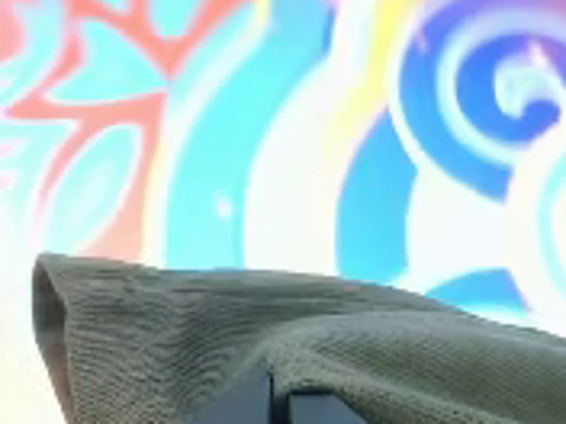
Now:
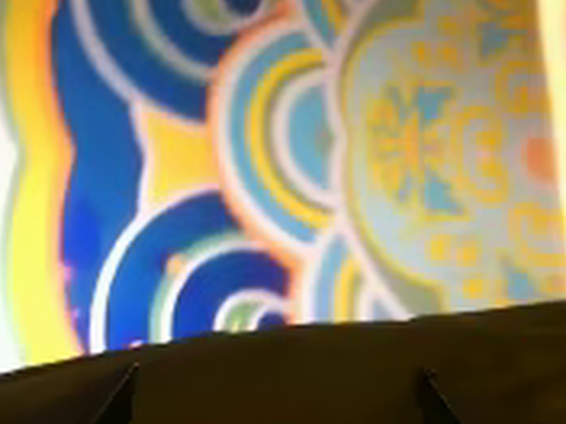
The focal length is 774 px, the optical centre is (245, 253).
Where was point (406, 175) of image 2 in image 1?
out of view
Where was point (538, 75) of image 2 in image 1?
out of view
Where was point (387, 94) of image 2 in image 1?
out of view
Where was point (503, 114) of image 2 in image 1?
out of view
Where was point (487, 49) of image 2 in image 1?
out of view
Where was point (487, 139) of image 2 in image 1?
out of view
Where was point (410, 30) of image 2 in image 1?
out of view
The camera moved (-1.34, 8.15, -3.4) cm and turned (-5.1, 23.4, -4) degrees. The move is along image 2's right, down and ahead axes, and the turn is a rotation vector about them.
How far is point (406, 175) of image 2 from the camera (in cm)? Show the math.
Same point in image 1: out of view, so can't triangulate
Estimated depth ≈ 58.6 cm
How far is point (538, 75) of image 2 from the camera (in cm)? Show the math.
Same point in image 1: out of view, so can't triangulate
Estimated depth ≈ 66.2 cm
